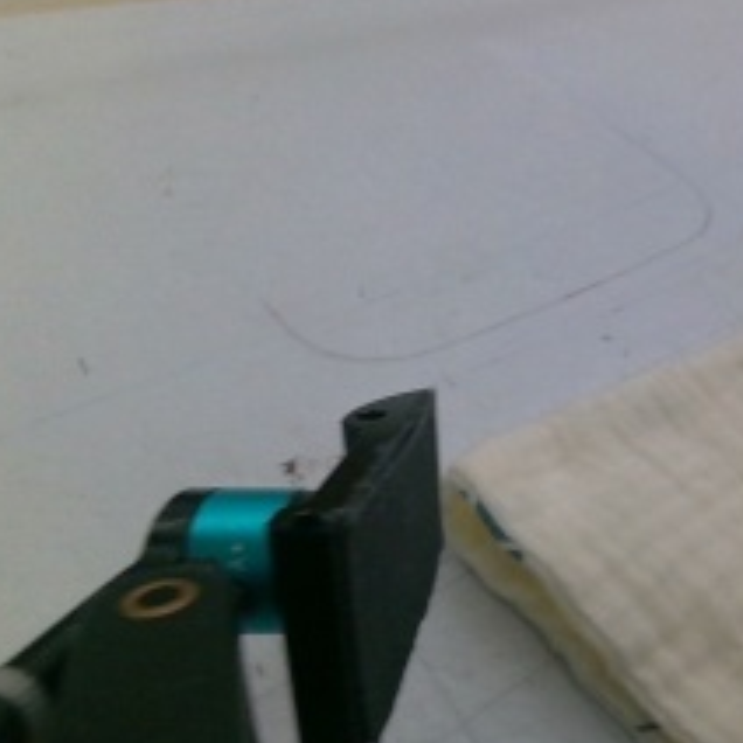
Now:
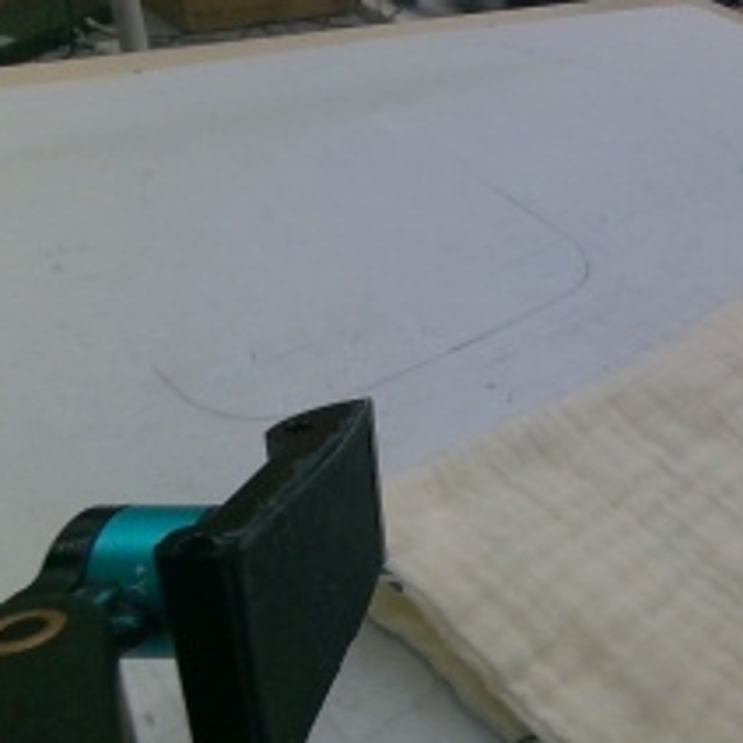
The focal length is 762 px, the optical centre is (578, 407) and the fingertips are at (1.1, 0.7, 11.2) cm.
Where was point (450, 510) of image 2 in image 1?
[570, 474]
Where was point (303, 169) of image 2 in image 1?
[412, 97]
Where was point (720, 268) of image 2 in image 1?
out of view
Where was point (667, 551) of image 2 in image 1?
out of view
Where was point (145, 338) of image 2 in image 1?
[253, 269]
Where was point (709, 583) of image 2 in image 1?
out of view
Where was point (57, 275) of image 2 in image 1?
[169, 199]
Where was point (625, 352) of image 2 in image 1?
out of view
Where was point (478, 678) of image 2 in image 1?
[598, 658]
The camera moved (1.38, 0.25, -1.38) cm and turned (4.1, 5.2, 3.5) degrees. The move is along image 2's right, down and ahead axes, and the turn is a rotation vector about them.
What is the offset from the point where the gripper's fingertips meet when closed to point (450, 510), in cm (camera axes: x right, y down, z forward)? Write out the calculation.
Match in image 1: (570, 474)
Lens distortion: small
Without the rotation = (570, 474) rotated by (-4.1, -5.2, -3.5) degrees = (506, 532)
Disparity in x = 506 - 450 = 56 px
Pixels from centre = 506 - 578 = -72 px
Depth = (focal length × move right - pixels from centre × move ahead) / disparity = (762 × 1.38 - (-72) × (-1.38)) / 56 = (1051.56 - 99.36) / 56 = 952.2 / 56 = 17.0 cm
Right of the camera = (x - centre x) × depth / focal length = (450 - 578) × 17.0 / 762 = -2.9 cm
Down from the camera = (y - centre y) × depth / focal length = (510 - 407) × 17.0 / 762 = 2.3 cm
Offset = (right, down, depth) - fingertips = (-2.9, 2.3, 17.0) - (1.1, 0.7, 11.2) = (-4.0, 1.6, 5.8) cm
Between the fingers? no
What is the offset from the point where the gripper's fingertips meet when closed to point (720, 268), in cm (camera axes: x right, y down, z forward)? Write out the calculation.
Match in image 1: out of view, so can't triangulate
Depth ≈ 28.2 cm
Right of the camera = (x - centre x) × depth / focal length = (720 - 578) × 28.2 / 762 = 5.3 cm
Down from the camera = (y - centre y) × depth / focal length = (268 - 407) × 28.2 / 762 = -5.1 cm
Offset = (right, down, depth) - fingertips = (5.3, -5.1, 28.2) - (1.1, 0.7, 11.2) = (4.2, -5.8, 17.0) cm
Between the fingers? no
